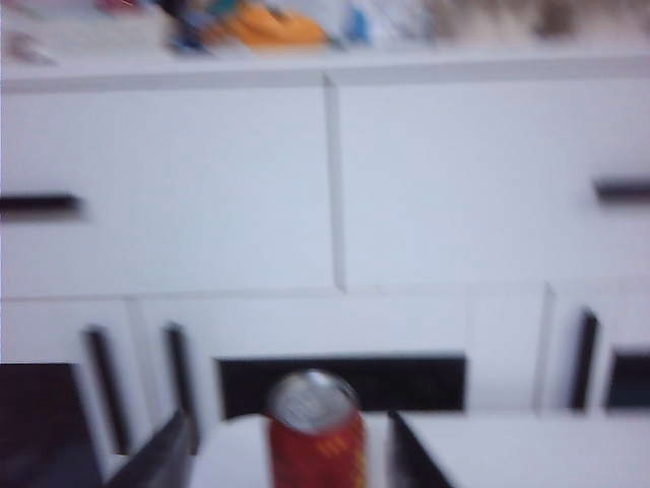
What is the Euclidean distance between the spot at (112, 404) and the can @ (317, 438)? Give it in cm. Roughly 30.2cm.
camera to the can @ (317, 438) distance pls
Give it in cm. Roughly 27.1cm.
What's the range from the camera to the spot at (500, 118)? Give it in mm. Roughly 386mm.
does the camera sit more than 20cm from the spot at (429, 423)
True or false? True.
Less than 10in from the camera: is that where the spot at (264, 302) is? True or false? False.
